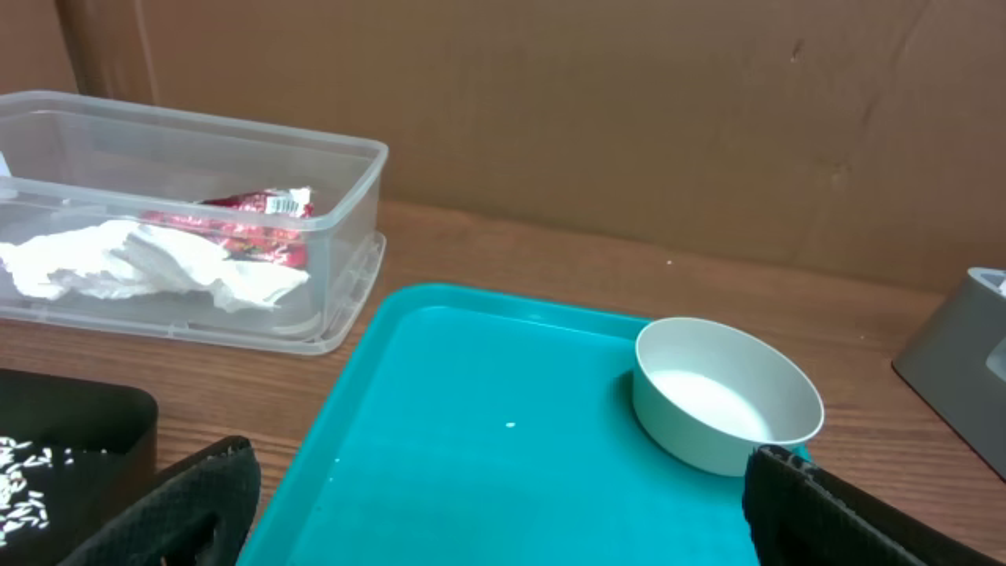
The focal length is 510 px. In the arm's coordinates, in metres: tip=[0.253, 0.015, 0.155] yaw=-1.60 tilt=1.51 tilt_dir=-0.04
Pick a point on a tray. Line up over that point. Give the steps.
Tray: pixel (480, 461)
Going straight down, the gripper lands: below the picture
Gap right in the picture: about 0.014 m
Gap up in the picture: about 0.142 m
Picture right, in the arm's axes = (cos(yaw), sin(yaw)) = (cos(-1.60), sin(-1.60)) = (-0.029, -1.000)
Picture up, in the arm's axes = (-sin(yaw), cos(yaw)) = (1.000, -0.029)
Move = gap right * picture right + gap up * picture up = 0.014 * (-0.029, -1.000) + 0.142 * (1.000, -0.029) = (0.142, -0.018) m
Goal = tip + move = (0.253, 0.015) + (0.142, -0.018) = (0.395, -0.003) m
Length of the move = sqrt(0.142^2 + (-0.018)^2) = 0.143 m
Lined up before the move (within 0.02 m)? 0.143 >= 0.02, so no
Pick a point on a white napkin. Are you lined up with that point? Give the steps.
White napkin: pixel (123, 258)
Going straight down, the gripper lands: below the picture
Gap right in the picture: about -0.238 m
Gap up in the picture: about 0.236 m
Picture right, in the arm's axes = (cos(yaw), sin(yaw)) = (cos(-1.60), sin(-1.60)) = (-0.029, -1.000)
Picture up, in the arm's axes = (-sin(yaw), cos(yaw)) = (1.000, -0.029)
Move = gap right * picture right + gap up * picture up = -0.238 * (-0.029, -1.000) + 0.236 * (1.000, -0.029) = (0.243, 0.231) m
Goal = tip + move = (0.253, 0.015) + (0.243, 0.231) = (0.496, 0.246) m
Length of the move = sqrt(0.243^2 + 0.231^2) = 0.335 m
Lined up (within 0.02 m)? 0.335 >= 0.02, so no
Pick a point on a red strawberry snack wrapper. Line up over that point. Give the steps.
Red strawberry snack wrapper: pixel (253, 242)
Going straight down, the gripper lands: below the picture
Gap right in the picture: about -0.146 m
Gap up in the picture: about 0.226 m
Picture right, in the arm's axes = (cos(yaw), sin(yaw)) = (cos(-1.60), sin(-1.60)) = (-0.029, -1.000)
Picture up, in the arm's axes = (-sin(yaw), cos(yaw)) = (1.000, -0.029)
Move = gap right * picture right + gap up * picture up = -0.146 * (-0.029, -1.000) + 0.226 * (1.000, -0.029) = (0.230, 0.139) m
Goal = tip + move = (0.253, 0.015) + (0.230, 0.139) = (0.483, 0.154) m
Length of the move = sqrt(0.230^2 + 0.139^2) = 0.269 m
Lined up before the move (within 0.02 m)? 0.269 >= 0.02, so no
